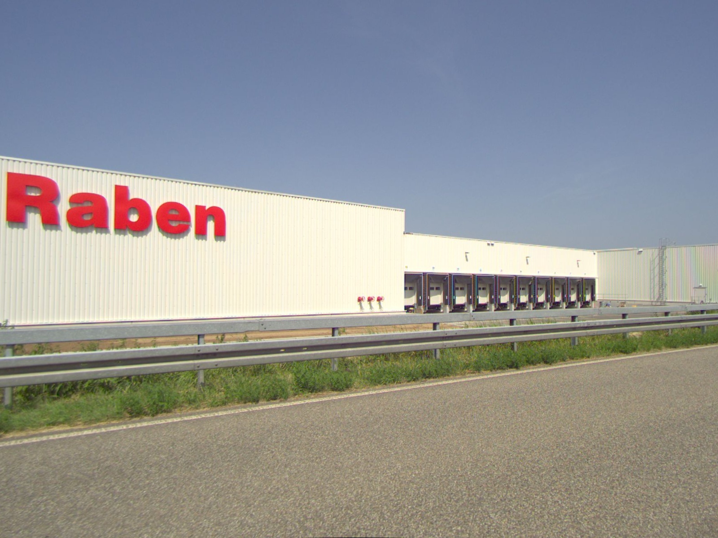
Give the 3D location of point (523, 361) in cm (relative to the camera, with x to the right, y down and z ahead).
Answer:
(289, 157, 778)

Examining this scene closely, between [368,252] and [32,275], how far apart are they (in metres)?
19.5

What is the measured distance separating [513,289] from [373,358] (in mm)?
53113

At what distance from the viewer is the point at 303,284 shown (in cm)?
2868

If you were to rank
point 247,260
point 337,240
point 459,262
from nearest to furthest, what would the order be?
point 247,260
point 337,240
point 459,262

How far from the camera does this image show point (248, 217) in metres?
26.7

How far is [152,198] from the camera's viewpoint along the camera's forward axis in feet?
77.7

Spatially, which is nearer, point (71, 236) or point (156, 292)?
point (71, 236)

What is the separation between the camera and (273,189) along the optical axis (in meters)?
27.7

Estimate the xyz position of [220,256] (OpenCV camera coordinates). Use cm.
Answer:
(-804, -71, 2568)

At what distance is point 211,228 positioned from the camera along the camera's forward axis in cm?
2539

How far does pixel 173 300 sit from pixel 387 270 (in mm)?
15066

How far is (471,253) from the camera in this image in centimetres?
5414

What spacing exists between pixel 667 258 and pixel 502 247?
24992 mm

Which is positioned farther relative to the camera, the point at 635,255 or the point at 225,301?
the point at 635,255

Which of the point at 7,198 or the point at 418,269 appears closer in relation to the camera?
the point at 7,198

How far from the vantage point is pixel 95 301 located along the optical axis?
22.1 m

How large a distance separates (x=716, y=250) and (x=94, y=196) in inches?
2727

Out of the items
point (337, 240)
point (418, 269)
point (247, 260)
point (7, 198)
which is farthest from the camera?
point (418, 269)

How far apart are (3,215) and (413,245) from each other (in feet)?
119

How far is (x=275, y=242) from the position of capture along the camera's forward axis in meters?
27.6

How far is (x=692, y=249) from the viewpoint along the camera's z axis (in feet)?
195

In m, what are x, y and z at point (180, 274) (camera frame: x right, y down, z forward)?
(-9.85, 0.29, 24.39)
